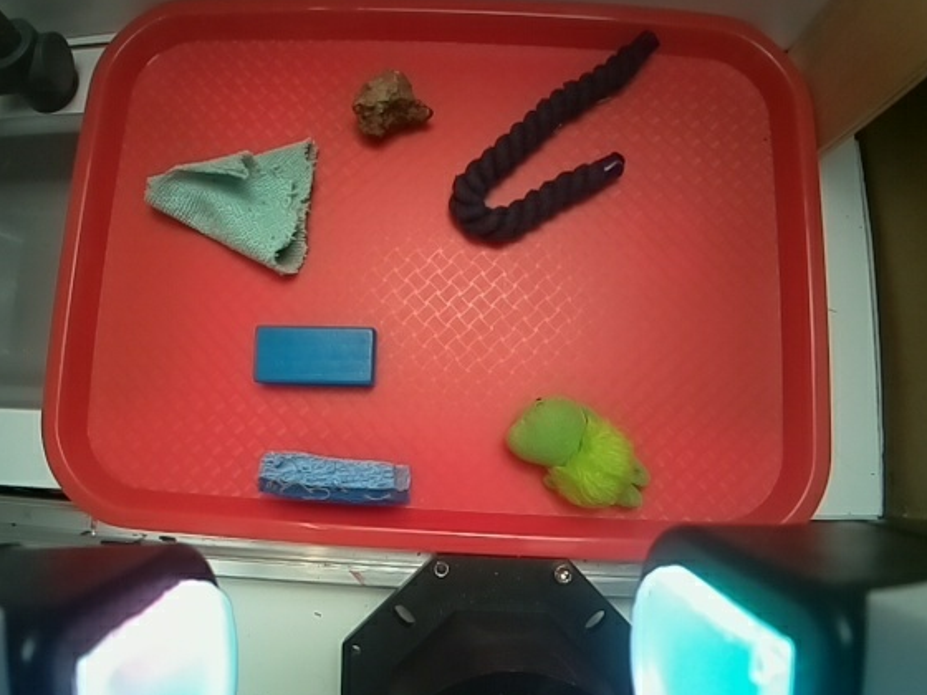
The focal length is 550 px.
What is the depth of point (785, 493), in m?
0.27
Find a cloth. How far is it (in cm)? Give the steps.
Position in the image: (245, 196)
Edge pixels: (146, 191), (308, 209)
Size in pixels = sqrt((308 - 146)^2 + (209 - 191)^2) = 163 px
True size: about 9.0 cm
Depth = focal length * true size / size in pixels = 550 * 9.0 / 163 = 30.4 cm
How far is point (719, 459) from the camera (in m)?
0.28
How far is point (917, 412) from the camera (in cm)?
26.4
